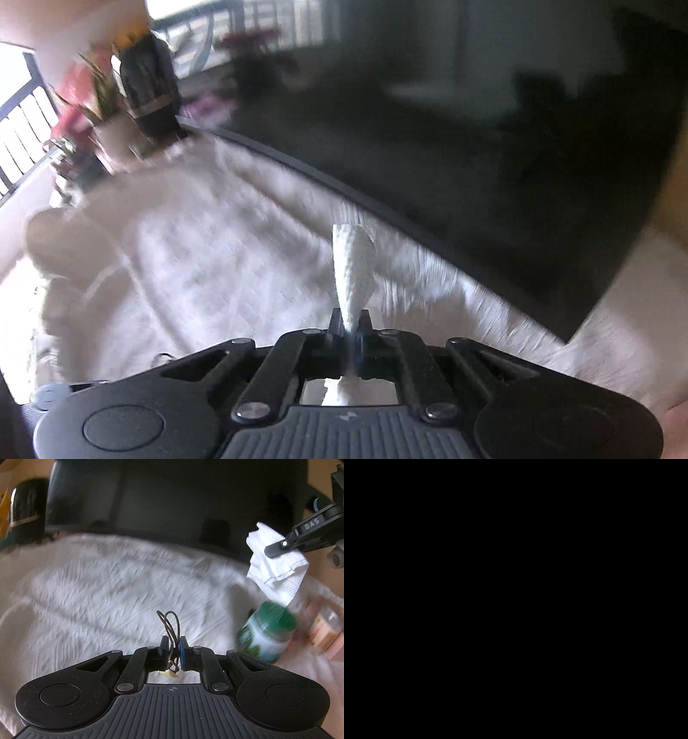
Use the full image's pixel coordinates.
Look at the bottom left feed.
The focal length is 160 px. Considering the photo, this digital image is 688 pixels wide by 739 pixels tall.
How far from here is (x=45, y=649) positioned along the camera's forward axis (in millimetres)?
181

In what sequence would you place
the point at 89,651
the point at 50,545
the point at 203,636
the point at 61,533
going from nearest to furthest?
the point at 89,651
the point at 203,636
the point at 50,545
the point at 61,533

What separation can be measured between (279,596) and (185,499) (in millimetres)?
278

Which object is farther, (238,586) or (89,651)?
(238,586)

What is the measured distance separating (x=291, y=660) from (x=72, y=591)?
45.7 centimetres

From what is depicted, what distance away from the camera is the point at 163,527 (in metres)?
0.35

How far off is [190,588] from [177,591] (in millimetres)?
26

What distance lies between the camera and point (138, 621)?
25.1 cm

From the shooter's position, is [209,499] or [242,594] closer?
[209,499]

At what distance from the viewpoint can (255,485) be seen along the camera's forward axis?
254 millimetres

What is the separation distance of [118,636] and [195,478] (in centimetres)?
35.1

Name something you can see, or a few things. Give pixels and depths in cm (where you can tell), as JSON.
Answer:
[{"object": "folded paper towel", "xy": [277, 571], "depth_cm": 20.8}, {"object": "green-lidded jar", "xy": [266, 631], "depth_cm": 19.6}, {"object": "pale pink bottle", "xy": [324, 631]}, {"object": "large black screen", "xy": [172, 491], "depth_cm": 30.3}, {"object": "white textured cloth", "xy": [96, 599], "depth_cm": 26.5}, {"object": "dark speaker", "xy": [25, 517]}]

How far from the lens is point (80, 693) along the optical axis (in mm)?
49

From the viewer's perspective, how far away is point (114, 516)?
0.35 meters

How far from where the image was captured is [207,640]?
23.8 centimetres

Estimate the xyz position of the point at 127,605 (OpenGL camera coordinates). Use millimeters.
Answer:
(-79, -8, -268)

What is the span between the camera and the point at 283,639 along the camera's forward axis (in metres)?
0.19

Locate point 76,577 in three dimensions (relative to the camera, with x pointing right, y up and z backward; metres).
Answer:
(-0.196, 0.047, -0.277)
